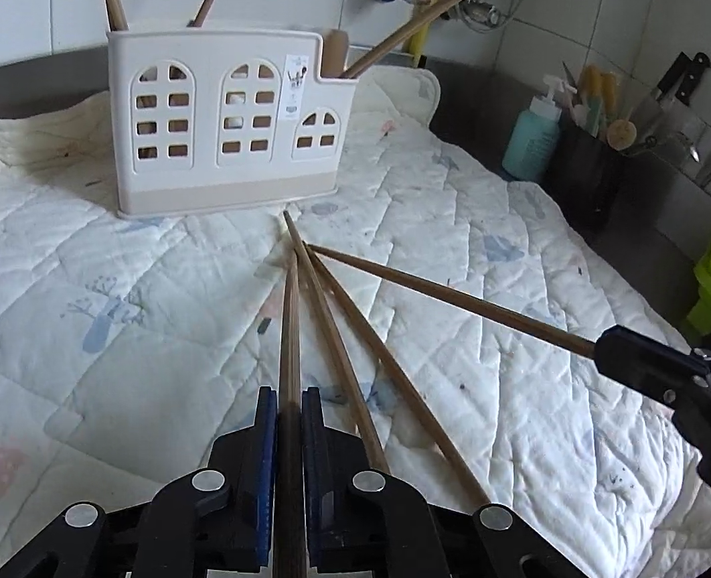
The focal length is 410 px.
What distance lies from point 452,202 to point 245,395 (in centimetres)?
29.9

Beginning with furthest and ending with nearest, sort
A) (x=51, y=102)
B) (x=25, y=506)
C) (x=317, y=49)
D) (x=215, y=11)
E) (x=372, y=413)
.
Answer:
(x=215, y=11) → (x=51, y=102) → (x=317, y=49) → (x=372, y=413) → (x=25, y=506)

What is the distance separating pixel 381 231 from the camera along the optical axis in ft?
1.089

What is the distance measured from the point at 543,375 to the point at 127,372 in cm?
24.8

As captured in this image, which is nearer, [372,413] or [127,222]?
[372,413]

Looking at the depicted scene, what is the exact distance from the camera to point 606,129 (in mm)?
493

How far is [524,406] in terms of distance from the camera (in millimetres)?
226

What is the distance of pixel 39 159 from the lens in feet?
0.975

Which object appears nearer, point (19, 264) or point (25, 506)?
point (25, 506)

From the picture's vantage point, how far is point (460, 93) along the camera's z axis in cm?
58.3

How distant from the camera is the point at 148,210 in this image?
0.279 metres

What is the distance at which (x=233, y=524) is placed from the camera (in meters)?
0.069

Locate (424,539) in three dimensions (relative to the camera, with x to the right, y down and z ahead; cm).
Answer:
(1.4, 4.4, 6.3)

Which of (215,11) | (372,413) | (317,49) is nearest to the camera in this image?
(372,413)

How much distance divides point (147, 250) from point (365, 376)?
0.543 ft

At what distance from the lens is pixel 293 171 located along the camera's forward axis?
1.063ft

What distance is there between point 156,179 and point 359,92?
0.304 metres

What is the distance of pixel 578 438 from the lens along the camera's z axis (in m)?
0.215

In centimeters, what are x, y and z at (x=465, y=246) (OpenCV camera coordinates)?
(9.5, -3.6, 34.5)

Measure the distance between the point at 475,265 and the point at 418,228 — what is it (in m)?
0.060

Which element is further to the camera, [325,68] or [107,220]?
[325,68]

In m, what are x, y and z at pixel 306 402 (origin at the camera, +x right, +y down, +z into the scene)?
(-0.013, 0.032, 0.113)

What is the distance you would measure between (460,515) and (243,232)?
254mm
